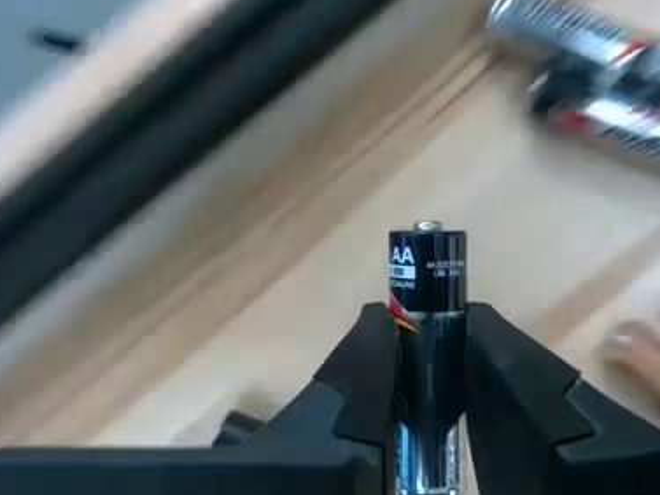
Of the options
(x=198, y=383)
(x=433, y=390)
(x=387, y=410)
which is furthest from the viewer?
(x=198, y=383)

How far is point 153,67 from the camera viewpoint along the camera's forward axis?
0.14 meters

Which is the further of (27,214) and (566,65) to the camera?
(27,214)

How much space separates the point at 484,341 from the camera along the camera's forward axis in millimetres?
86

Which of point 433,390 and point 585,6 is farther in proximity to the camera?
point 585,6

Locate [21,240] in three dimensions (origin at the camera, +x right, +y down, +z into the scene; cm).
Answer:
(-7.8, -0.2, 15.2)

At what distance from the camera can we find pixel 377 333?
0.09 m

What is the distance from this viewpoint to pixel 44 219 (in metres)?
0.15

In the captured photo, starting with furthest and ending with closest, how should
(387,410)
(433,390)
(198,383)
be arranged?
(198,383)
(433,390)
(387,410)

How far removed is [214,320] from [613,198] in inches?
4.17

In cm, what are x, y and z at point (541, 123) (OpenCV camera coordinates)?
(5.4, -3.1, 13.8)

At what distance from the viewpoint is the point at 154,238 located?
152 millimetres

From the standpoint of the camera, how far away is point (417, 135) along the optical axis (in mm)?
143

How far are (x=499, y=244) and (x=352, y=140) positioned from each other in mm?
46

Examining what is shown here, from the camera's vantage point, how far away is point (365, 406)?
67 mm

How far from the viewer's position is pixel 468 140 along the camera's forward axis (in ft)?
0.46

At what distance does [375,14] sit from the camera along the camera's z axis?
145 millimetres

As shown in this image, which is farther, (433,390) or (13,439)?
(13,439)

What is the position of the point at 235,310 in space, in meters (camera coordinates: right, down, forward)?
(-0.024, 0.016, 0.148)

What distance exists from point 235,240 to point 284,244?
1.3 cm

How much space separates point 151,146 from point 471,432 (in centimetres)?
10.5

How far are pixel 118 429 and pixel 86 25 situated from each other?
111 mm

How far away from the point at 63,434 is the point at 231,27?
112mm
